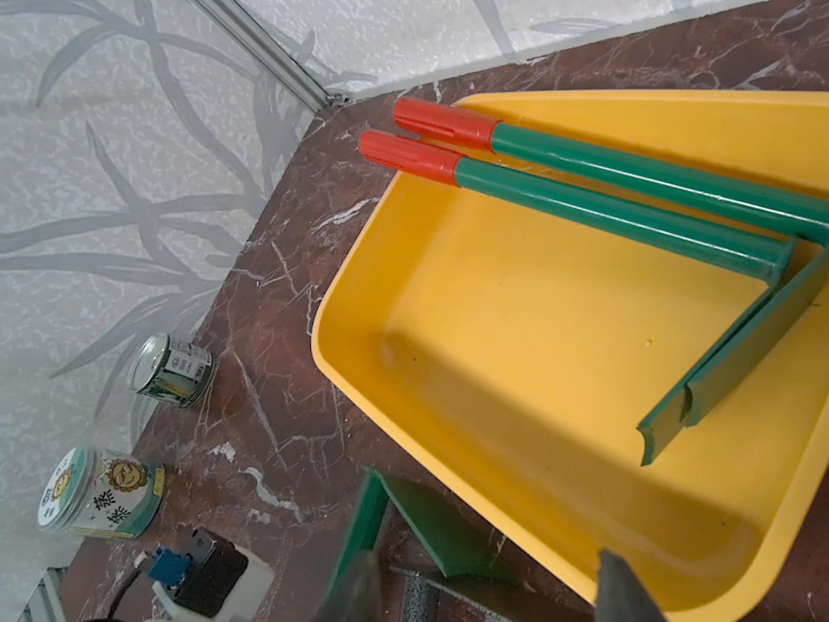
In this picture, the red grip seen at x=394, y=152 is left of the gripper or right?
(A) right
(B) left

(B) left

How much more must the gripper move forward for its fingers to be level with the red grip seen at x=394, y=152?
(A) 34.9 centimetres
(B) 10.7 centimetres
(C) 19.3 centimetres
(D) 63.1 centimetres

(A) 34.9 centimetres

